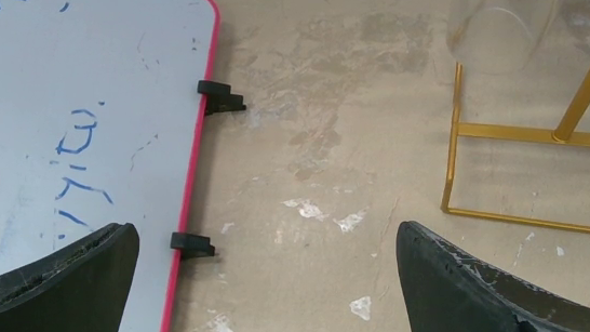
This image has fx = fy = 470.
Operator: After exchanging the two side halves of this picture, would the right half contain the part of the scribbled whiteboard at column 19, row 44?
Robot: Yes.
Operator: A vertical line starts at the photo's centre and slides sideways. To cross the scribbled whiteboard at column 19, row 44 before reaching a side edge, which way should it slide, left or right?
Robot: Left.
